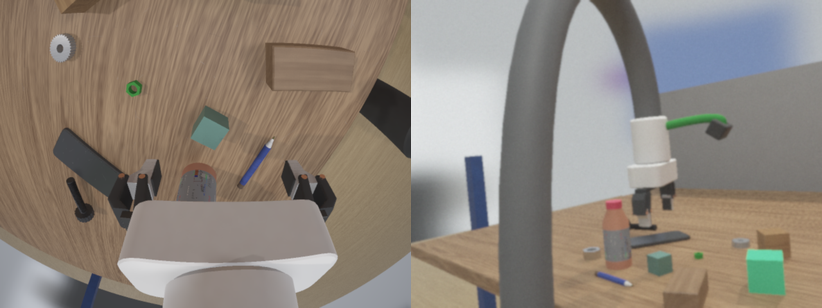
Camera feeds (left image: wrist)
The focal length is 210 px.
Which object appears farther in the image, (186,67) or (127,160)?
(127,160)

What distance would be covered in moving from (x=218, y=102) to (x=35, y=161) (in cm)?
34.4

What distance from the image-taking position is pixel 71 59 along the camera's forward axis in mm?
198

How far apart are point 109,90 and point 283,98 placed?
0.203 meters

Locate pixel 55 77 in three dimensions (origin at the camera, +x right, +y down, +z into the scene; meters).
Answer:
(-0.196, -0.100, 0.210)

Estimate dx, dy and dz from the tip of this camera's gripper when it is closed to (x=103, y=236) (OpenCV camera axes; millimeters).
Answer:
(-252, 181, 261)

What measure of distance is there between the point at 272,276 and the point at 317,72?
0.180 metres

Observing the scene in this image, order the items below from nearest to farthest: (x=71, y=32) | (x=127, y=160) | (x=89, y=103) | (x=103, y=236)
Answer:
(x=71, y=32), (x=89, y=103), (x=127, y=160), (x=103, y=236)

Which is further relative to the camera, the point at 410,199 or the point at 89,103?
the point at 410,199

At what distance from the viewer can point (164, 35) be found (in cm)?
18.6

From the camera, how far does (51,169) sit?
12.04 inches

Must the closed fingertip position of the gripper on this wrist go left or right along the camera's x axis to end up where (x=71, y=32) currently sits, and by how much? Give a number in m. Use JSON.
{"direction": "left", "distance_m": 0.170}

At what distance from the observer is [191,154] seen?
0.270 m

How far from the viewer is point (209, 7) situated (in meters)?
0.168

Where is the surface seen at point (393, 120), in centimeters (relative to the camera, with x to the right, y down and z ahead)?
(30.4, -5.4, 23.8)

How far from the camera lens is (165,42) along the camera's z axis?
190 mm

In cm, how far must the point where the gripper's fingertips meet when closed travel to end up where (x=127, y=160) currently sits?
17.7

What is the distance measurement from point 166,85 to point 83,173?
0.653 ft

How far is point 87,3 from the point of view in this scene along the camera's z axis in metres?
0.147

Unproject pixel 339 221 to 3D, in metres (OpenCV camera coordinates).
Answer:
(1.202, 0.608, 1.538)

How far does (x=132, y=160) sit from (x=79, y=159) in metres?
0.087

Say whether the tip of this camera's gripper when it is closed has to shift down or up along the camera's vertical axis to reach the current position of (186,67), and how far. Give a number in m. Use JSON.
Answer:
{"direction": "up", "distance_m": 0.102}

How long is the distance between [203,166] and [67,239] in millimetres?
488

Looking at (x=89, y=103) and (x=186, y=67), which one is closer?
(x=186, y=67)

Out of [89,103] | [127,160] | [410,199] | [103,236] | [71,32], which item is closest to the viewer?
[71,32]

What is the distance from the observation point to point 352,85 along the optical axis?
0.199m

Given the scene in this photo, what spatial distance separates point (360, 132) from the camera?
1.029 metres
